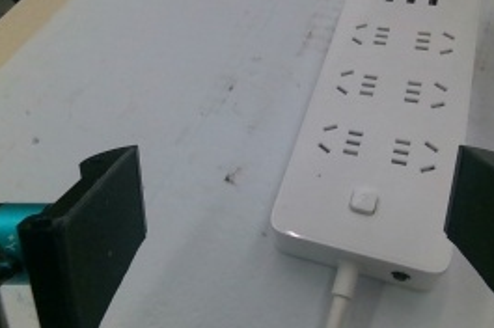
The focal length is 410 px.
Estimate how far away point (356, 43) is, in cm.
26.2
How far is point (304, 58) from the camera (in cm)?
30.4
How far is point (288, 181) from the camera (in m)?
0.212
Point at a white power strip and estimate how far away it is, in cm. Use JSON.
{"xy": [362, 202], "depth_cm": 19.8}
